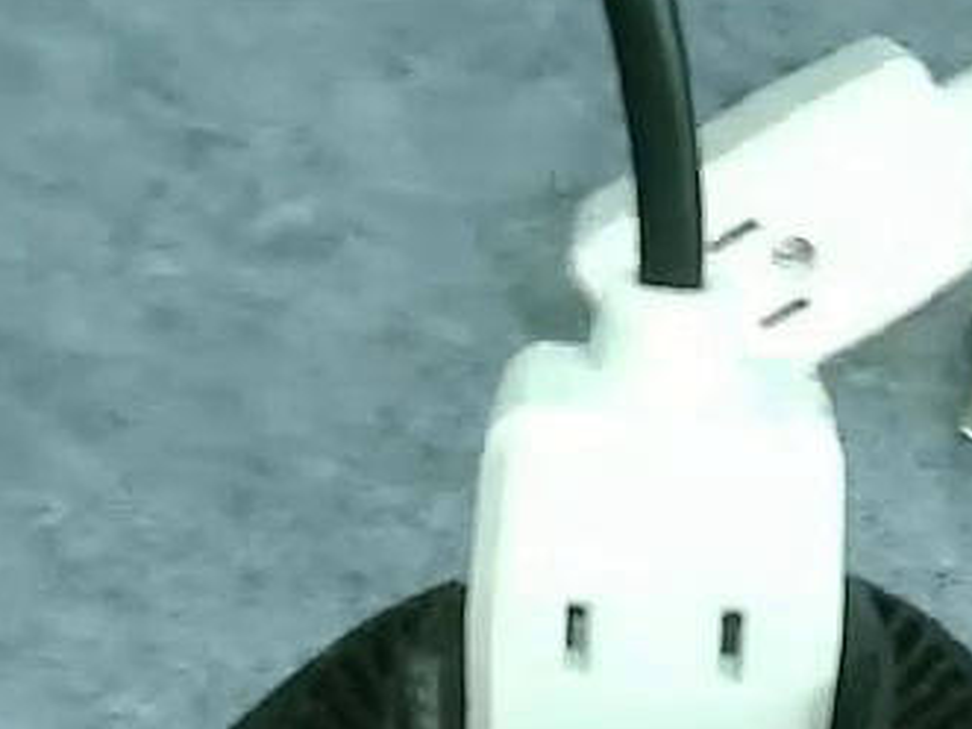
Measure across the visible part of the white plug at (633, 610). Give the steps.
True size ≈ 3.2 cm
Endpoints: (468, 604), (840, 619)
Size in the image = sqrt((840 - 468)^2 + (619 - 604)^2) = 372 px
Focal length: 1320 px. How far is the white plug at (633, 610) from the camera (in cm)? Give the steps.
Distance = focal length * true size / size in the image = 1320 * 3.2 / 372 = 11.4 cm
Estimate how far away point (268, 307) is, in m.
0.192
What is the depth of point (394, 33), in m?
0.174
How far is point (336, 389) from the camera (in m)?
0.198
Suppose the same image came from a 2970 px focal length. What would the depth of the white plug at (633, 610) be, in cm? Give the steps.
Distance = focal length * true size / size in the image = 2970 * 3.2 / 372 = 25.5 cm
